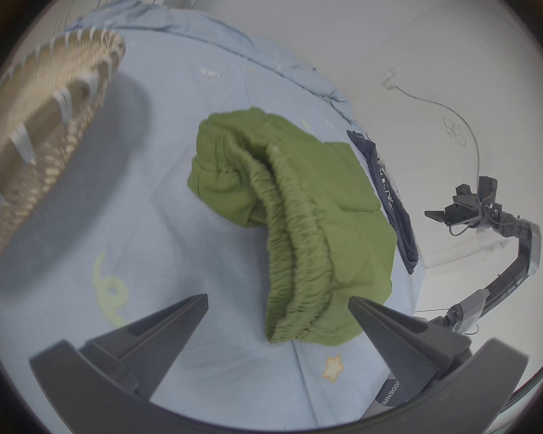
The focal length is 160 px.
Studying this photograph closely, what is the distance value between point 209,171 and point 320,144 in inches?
8.05

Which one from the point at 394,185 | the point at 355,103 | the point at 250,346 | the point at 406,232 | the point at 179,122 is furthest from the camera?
the point at 355,103

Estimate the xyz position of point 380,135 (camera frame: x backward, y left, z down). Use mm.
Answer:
(-889, -778, -593)

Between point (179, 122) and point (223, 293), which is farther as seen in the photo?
point (179, 122)

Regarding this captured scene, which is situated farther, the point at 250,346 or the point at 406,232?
the point at 406,232

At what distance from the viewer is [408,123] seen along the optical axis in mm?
705

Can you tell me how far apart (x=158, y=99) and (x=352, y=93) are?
1.609 m

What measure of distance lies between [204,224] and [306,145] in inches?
7.08

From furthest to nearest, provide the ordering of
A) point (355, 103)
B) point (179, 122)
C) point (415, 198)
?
point (355, 103) → point (415, 198) → point (179, 122)

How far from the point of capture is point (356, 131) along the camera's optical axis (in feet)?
2.574

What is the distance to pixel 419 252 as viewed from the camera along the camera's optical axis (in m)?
0.646

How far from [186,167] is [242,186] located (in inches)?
2.40

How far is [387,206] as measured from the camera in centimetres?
47.6

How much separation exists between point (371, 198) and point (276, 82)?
0.418 metres

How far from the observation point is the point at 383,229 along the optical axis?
297mm

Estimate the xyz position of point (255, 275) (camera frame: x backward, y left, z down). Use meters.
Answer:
(-0.125, 0.014, 0.049)

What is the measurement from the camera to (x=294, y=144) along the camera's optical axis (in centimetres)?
19.9

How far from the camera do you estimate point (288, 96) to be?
0.362 metres

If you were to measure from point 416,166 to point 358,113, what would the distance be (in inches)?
26.29

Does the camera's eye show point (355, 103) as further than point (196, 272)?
Yes

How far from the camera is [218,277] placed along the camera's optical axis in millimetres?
108

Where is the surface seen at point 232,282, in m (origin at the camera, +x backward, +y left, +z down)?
(-0.112, 0.031, 0.050)

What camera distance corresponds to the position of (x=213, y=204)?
11.8 centimetres
